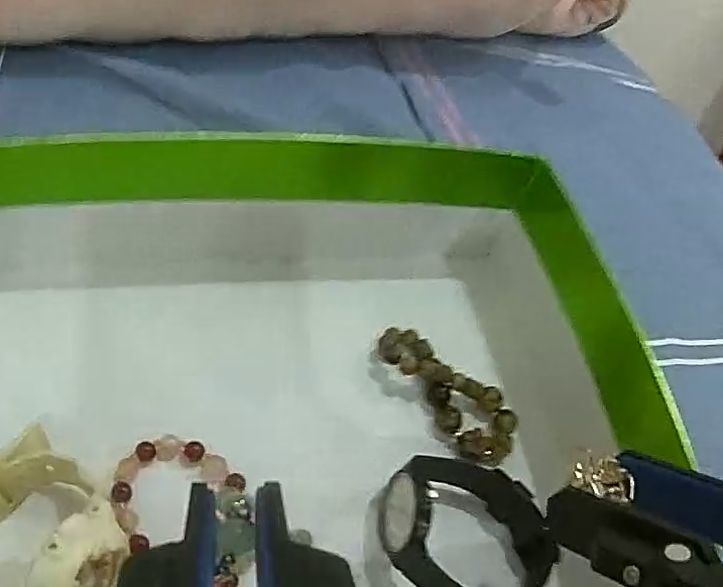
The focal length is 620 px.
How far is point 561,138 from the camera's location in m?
0.442

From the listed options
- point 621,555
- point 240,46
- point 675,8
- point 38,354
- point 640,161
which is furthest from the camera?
point 675,8

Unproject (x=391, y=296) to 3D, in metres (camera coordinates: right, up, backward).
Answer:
(0.014, -0.001, -0.295)

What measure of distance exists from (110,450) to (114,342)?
0.158 ft

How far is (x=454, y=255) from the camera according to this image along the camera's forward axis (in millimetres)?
312

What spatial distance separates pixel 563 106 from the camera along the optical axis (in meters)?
0.478

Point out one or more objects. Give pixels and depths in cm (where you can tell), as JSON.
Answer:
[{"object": "small pale green trinket", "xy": [236, 536], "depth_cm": 20.4}, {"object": "brown bead bracelet", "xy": [442, 394]}, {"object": "gold trinket", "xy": [598, 471]}, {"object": "red bead bracelet", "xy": [168, 451]}, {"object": "black watch", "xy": [463, 539], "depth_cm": 23.0}, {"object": "green box", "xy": [220, 173], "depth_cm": 23.8}]

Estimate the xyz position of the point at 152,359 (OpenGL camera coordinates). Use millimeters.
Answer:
(-84, -26, -239)

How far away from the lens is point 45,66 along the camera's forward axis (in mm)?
343

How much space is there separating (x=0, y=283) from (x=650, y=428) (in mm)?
275

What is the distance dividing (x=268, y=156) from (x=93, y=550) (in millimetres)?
158

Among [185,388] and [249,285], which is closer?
[185,388]

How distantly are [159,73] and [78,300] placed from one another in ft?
0.582

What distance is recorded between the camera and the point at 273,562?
0.092m

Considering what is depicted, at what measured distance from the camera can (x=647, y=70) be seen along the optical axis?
919 millimetres

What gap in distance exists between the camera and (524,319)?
0.973ft

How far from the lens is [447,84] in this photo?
0.445 meters

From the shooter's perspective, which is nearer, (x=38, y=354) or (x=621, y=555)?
(x=621, y=555)
